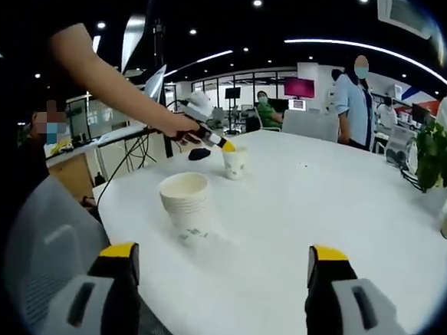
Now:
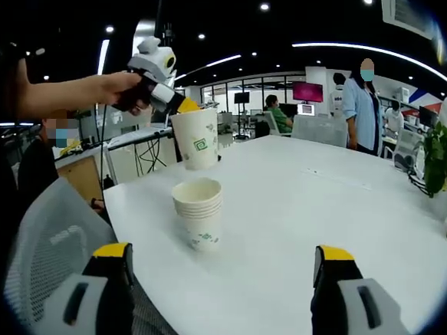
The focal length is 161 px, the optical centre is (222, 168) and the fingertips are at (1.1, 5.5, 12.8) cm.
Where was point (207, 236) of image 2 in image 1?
[195, 231]
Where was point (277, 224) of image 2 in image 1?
[267, 219]
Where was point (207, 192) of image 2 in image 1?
[194, 186]
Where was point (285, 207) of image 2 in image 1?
[276, 202]
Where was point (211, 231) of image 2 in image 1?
[199, 227]
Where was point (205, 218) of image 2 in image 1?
[192, 212]
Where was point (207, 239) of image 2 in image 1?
[196, 234]
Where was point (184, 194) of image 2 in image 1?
[171, 189]
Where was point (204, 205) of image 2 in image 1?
[191, 199]
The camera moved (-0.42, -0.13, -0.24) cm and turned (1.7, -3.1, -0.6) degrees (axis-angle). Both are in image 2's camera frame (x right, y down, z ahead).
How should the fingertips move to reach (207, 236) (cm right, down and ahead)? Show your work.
Match in image 1: (195, 231)
Lens distortion: small
Corrected for the turn = (195, 231) rotated by (-1.7, 3.1, 0.6) degrees = (203, 236)
Disparity in x = 203 - 207 = -4 px, too small to triangulate
Estimated depth ≈ 22.7 cm
Right of the camera ≈ -2.3 cm
Down from the camera ≈ 10.3 cm
Offset = (right, down, depth) - fingertips = (-2.3, 10.3, 22.7) - (1.1, 5.5, 12.8) = (-3.4, 4.8, 9.9) cm
Would the fingertips close on that exact spot? no
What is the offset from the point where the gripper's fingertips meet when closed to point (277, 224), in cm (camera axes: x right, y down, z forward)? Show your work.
Match in image 1: (267, 219)
Lens distortion: small
Corrected for the turn = (267, 219) rotated by (-1.7, 3.1, 0.6) degrees = (276, 226)
Disparity in y = 226 - 224 = 2 px, too small to triangulate
Estimated depth ≈ 30.0 cm
Right of the camera ≈ 11.0 cm
Down from the camera ≈ 11.4 cm
Offset = (right, down, depth) - fingertips = (11.0, 11.4, 30.0) - (1.1, 5.5, 12.8) = (9.9, 5.9, 17.2) cm
Would the fingertips close on that exact spot? no
